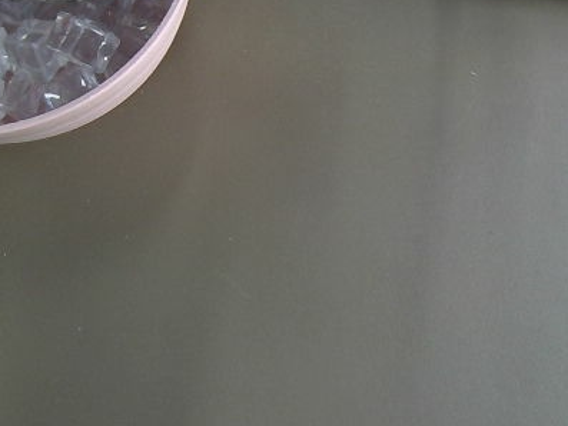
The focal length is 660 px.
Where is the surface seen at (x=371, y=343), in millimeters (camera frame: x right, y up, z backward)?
(48, -72, -362)

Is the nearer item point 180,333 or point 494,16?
point 180,333

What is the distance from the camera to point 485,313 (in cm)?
36.6

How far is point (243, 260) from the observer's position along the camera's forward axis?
0.369m

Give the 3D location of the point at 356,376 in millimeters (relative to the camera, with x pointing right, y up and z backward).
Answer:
(40, -89, -359)

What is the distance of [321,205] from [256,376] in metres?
0.101

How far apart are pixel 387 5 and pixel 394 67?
0.041 metres

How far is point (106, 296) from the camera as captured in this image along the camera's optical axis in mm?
365

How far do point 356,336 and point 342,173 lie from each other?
92 millimetres

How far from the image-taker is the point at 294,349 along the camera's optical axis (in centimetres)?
36.1

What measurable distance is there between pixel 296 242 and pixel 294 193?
2.8 cm

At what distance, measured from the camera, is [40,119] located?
294 mm

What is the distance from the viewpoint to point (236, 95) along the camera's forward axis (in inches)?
15.19

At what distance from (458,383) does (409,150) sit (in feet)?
0.440

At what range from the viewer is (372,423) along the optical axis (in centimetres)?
35.4

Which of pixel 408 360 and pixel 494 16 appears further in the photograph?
pixel 494 16

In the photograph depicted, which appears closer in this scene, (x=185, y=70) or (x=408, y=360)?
(x=408, y=360)

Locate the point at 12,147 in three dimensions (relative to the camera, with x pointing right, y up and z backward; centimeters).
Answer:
(-15.1, 3.6, -37.8)

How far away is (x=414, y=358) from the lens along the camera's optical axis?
36.1cm

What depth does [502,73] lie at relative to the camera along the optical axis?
391mm

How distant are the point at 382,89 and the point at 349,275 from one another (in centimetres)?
11.2
